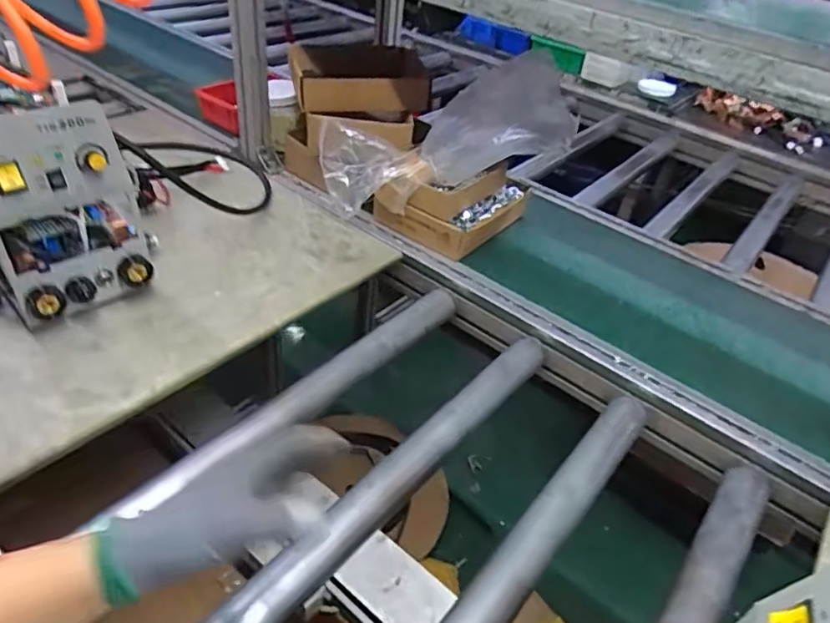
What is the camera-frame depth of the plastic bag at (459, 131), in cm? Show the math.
Edges: (324, 179), (564, 97)
True size parallel to the image plane ≈ 38.9 cm
Apparent size = √((564 - 324)² + (179 - 97)²) = 254 px
Focal length ≈ 580 px
Depth = focal length × true size / apparent size = 580 × 38.9 / 254 = 88.8 cm
